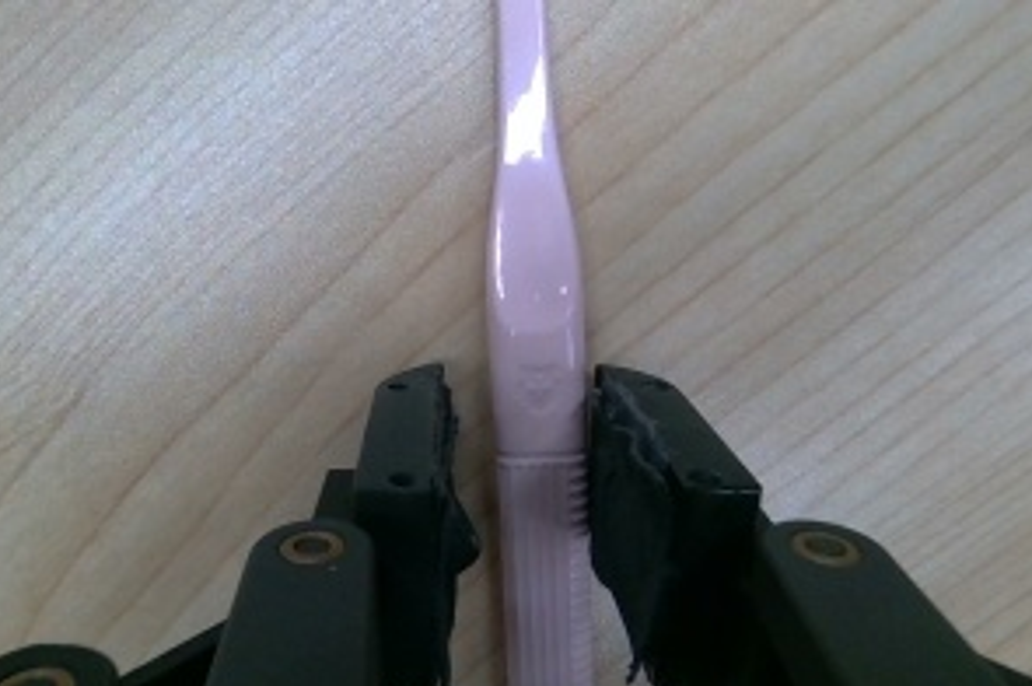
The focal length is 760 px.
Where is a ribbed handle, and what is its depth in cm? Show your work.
Position in the image: (543, 537)
Edges: (510, 650), (590, 647)
Size in the image = sqrt((590 - 510)^2 + (650 - 647)^2) = 80 px
Physical size ≈ 1.0 cm
Depth = focal length * physical size / size in the image = 760 * 1.0 / 80 = 9.5 cm
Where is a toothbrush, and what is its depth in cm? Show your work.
Position in the image: (540, 372)
Edges: (499, 421), (583, 419)
Size in the image = sqrt((583 - 499)^2 + (421 - 419)^2) = 84 px
Physical size ≈ 1.0 cm
Depth = focal length * physical size / size in the image = 760 * 1.0 / 84 = 9.0 cm
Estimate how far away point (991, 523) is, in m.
0.114
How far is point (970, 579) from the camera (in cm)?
11.6
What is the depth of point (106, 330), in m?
0.103
